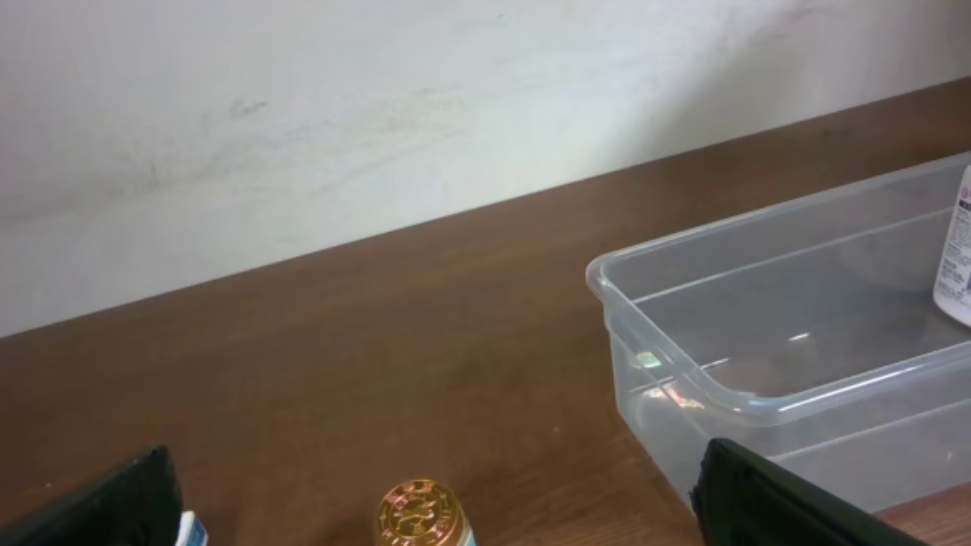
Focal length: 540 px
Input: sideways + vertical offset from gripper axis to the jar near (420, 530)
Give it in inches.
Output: Left: 0.4 inches, down: 4.6 inches.
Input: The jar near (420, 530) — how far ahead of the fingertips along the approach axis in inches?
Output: Roughly 3.2 inches.
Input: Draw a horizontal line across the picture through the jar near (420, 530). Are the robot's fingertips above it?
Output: Yes.
